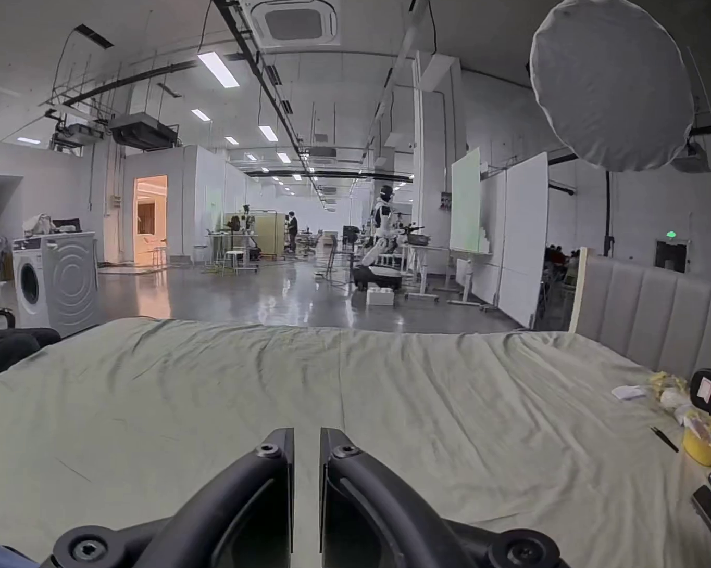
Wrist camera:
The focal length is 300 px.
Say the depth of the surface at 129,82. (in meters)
3.397 m
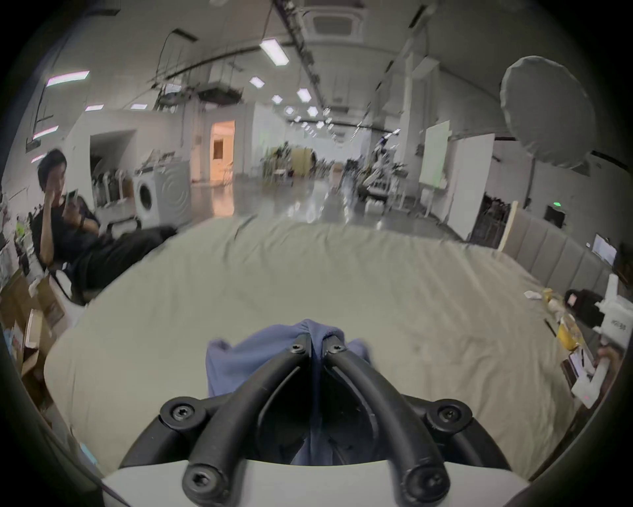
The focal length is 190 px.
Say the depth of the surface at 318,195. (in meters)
4.409 m
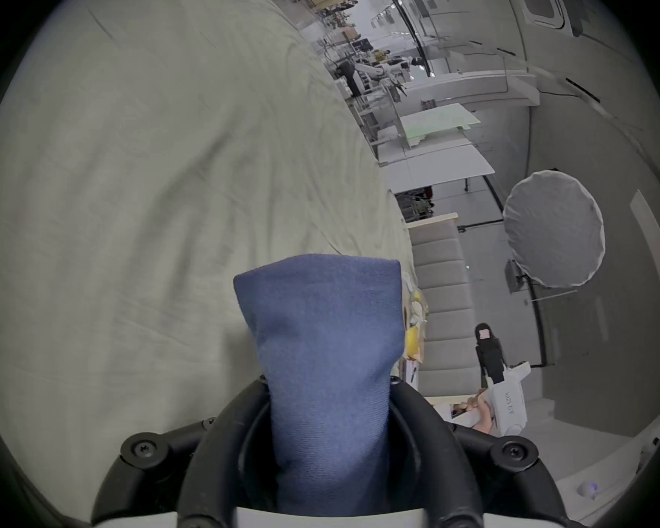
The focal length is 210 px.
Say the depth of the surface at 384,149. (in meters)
3.791 m
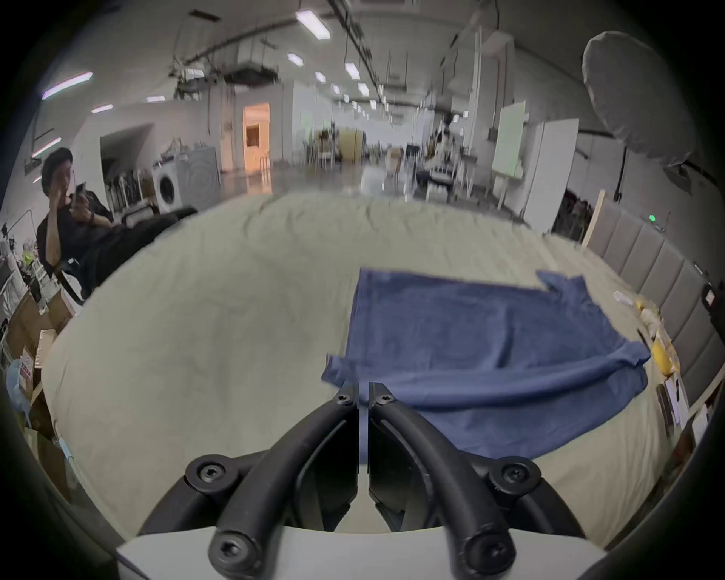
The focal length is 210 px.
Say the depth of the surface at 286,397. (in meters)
0.185 m
